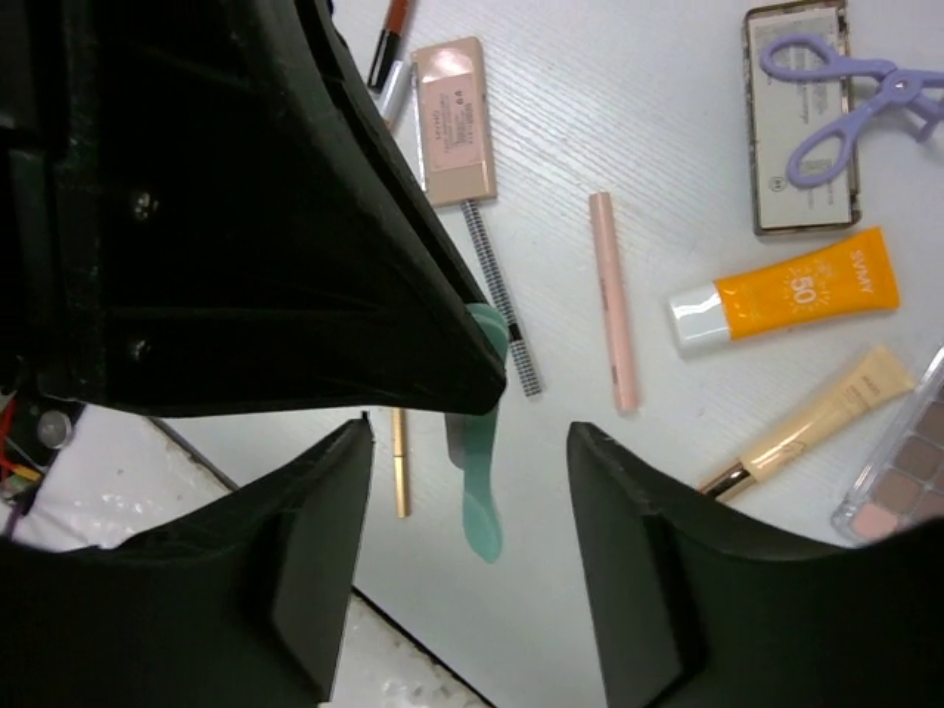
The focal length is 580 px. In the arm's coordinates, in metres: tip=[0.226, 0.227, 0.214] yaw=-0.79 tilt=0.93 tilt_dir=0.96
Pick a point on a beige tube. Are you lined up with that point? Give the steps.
Beige tube: pixel (876, 379)
Going straight down, the gripper lands at: (554, 402)
Gap right in the image ≈ 0.171 m
Gap up in the image ≈ 0.012 m
Image right, in the arm's axes = (cos(yaw), sin(yaw)) = (cos(-0.79), sin(-0.79)) = (0.704, -0.710)
Image up, in the arm's axes = (-sin(yaw), cos(yaw)) = (0.710, 0.704)
Move = gap right * image right + gap up * image up = 0.171 * (0.704, -0.710) + 0.012 * (0.710, 0.704) = (0.129, -0.113) m
Target = tip + move = (0.226, 0.227) + (0.129, -0.113) = (0.355, 0.114) m
Length of the move = sqrt(0.129^2 + (-0.113)^2) = 0.171 m
Lined up (within 0.02 m)? 0.171 >= 0.02, so no
